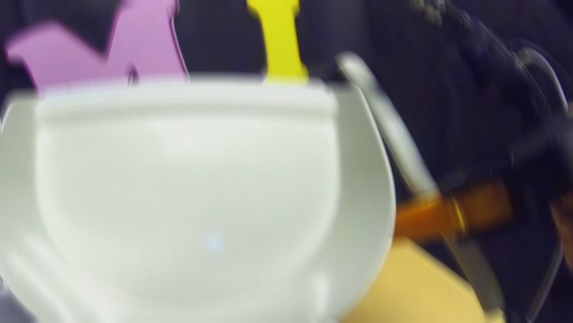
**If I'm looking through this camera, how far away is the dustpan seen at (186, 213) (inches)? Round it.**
Roughly 5in.

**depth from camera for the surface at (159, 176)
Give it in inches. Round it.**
It's 5in away.

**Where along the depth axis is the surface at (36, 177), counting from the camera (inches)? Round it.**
It's 4in away.

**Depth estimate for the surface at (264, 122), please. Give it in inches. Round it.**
Approximately 6in.

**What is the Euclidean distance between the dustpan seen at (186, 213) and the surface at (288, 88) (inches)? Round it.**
Approximately 3in.

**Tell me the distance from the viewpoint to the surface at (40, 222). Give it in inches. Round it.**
The camera is 4in from the surface at (40, 222).

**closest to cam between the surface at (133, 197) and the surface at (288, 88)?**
The surface at (133, 197), by the look of it.

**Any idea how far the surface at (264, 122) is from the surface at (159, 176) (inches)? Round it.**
About 2in, straight-line.

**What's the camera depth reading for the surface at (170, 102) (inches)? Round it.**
About 5in.

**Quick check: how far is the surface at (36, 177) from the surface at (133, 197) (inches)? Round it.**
About 2in, straight-line.

